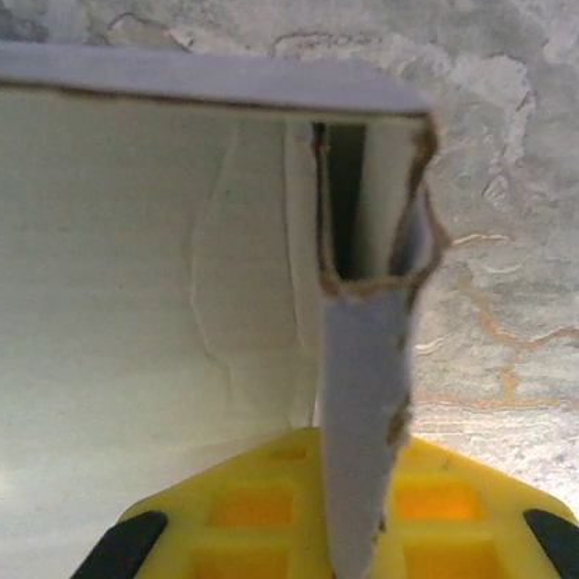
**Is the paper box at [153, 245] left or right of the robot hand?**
left

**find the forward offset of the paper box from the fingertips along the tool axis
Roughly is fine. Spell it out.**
one centimetre

